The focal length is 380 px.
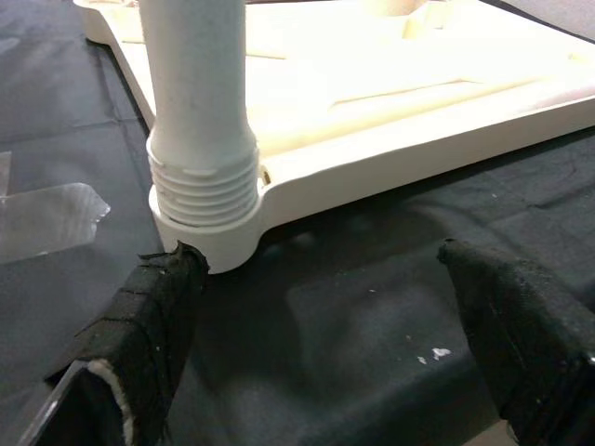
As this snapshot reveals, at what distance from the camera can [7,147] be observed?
265mm

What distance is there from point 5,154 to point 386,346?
0.914 feet

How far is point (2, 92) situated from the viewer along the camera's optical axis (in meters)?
0.32

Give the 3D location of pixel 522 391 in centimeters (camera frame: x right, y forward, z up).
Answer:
(4.1, 6.9, -3.1)

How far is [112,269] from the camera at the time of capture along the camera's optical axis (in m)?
0.20

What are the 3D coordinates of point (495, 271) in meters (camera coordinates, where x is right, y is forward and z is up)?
(0.041, 0.079, -0.010)

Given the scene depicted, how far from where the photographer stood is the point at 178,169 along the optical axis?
0.16m

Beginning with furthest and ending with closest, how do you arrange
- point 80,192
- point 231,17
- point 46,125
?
point 46,125, point 80,192, point 231,17

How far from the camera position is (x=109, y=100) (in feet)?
1.06

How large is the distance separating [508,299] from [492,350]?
0.01 meters

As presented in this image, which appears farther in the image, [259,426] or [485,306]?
[259,426]

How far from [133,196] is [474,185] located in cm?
24.0

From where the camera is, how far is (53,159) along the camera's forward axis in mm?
259

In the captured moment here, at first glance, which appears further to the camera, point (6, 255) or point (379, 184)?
point (379, 184)

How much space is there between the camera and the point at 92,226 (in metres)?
0.22

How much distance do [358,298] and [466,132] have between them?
0.15 metres

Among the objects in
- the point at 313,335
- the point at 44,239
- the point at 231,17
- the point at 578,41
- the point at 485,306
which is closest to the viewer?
the point at 485,306

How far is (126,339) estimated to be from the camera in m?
0.06

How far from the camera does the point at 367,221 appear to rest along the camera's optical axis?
0.792ft

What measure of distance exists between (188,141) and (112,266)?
0.09 metres

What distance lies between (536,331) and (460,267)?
30mm

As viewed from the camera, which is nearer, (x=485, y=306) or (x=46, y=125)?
(x=485, y=306)

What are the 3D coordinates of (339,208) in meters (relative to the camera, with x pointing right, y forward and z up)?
(0.026, 0.247, 0.010)
